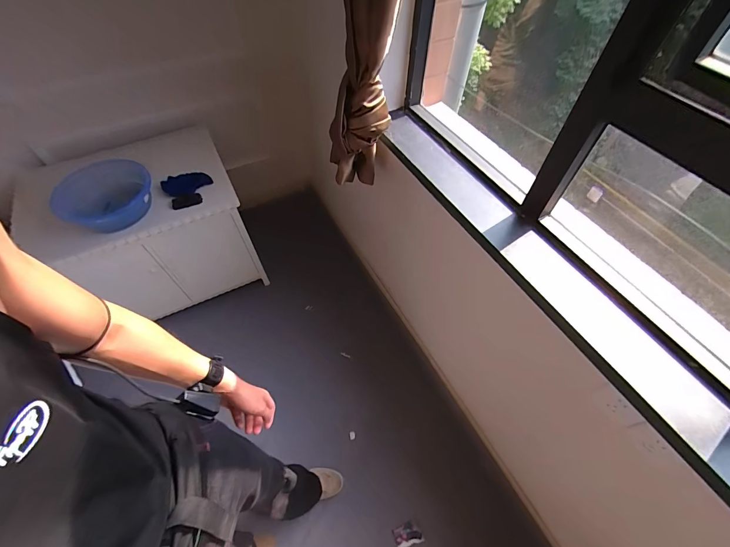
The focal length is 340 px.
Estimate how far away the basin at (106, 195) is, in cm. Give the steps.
Opposite edges: (50, 196), (151, 196)
Physical span ~ 38.6 cm
Apparent span = 151 - 50 = 101 px
Distance from the camera = focal length * physical span / apparent span = 340 * 38.6 / 101 = 129.9 cm
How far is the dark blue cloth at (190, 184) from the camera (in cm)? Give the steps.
Opposite edges: (161, 189), (211, 178)
Physical span ~ 21.1 cm
Apparent span = sqrt((211 - 161)**2 + (189 - 178)**2) = 51 px
Distance from the camera = focal length * physical span / apparent span = 340 * 21.1 / 51 = 140.7 cm
